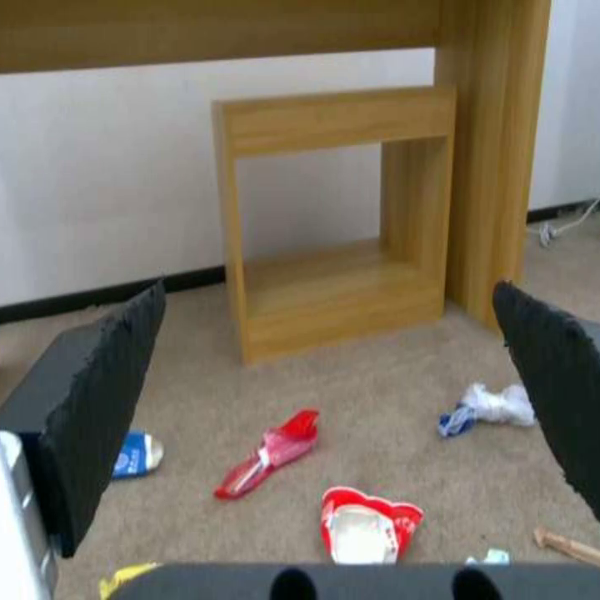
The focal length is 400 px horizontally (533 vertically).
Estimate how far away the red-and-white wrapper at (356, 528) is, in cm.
58.2
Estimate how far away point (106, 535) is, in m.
0.651
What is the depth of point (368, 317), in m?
1.095
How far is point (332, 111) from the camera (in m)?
0.938
